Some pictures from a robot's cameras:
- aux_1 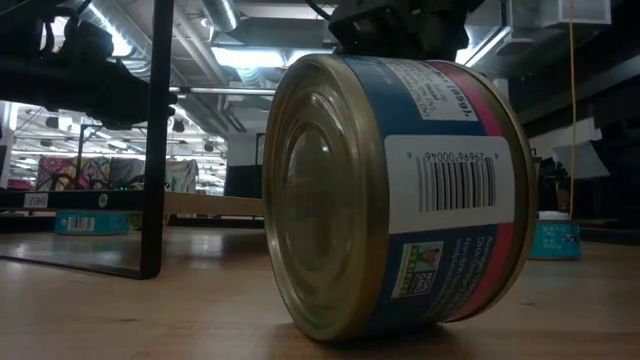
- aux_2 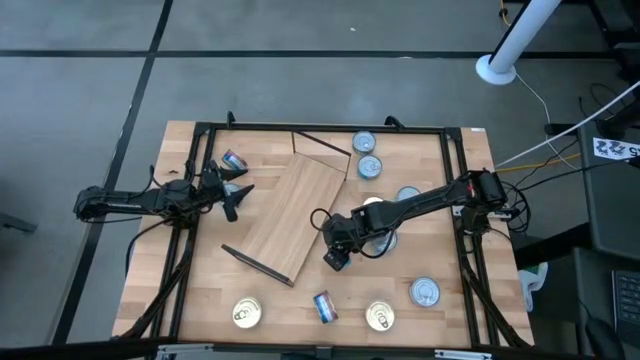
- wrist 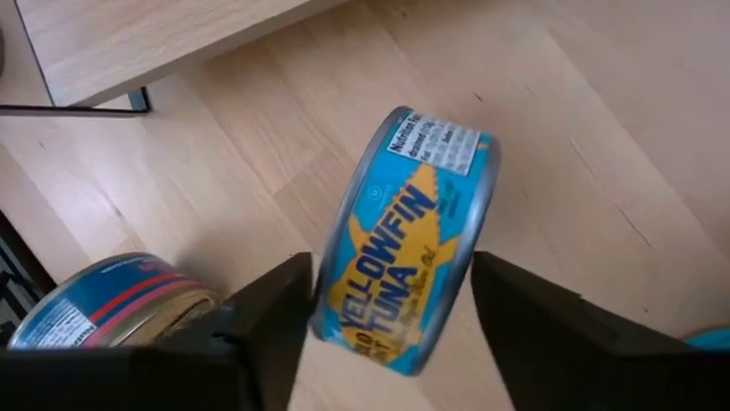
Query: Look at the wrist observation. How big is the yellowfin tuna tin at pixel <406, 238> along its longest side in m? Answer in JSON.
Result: {"estimate_m": 0.067}
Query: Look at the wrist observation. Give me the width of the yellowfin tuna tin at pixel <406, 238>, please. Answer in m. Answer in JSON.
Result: {"estimate_m": 0.034}
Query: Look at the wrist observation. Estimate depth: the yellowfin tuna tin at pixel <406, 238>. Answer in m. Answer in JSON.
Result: {"estimate_m": 0.089}
